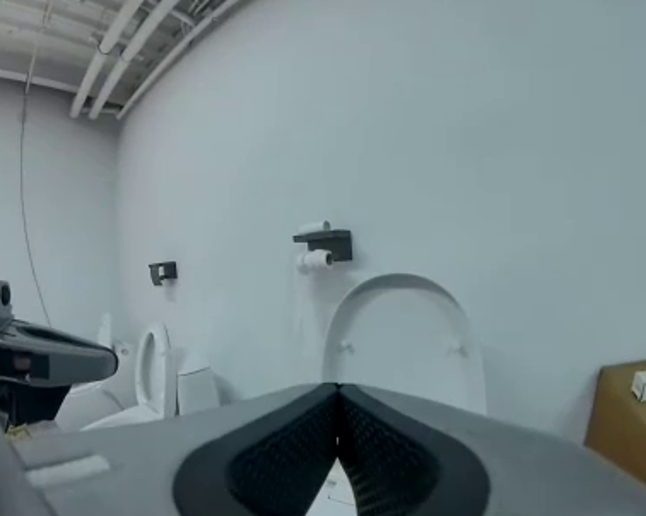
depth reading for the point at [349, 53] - 0.79 metres
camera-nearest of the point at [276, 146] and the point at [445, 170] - the point at [445, 170]
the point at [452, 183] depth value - 0.66 metres
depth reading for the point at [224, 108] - 1.14 metres
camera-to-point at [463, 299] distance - 0.65 metres
